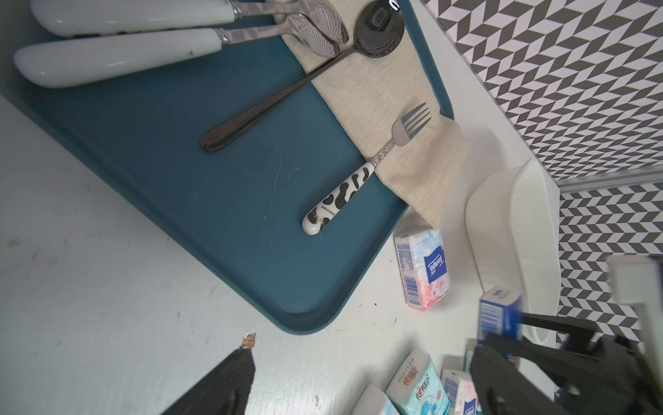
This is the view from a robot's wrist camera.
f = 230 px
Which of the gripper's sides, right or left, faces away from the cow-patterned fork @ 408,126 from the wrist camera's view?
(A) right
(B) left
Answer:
(B) left
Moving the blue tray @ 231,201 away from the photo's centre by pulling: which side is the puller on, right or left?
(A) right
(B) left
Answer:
(B) left
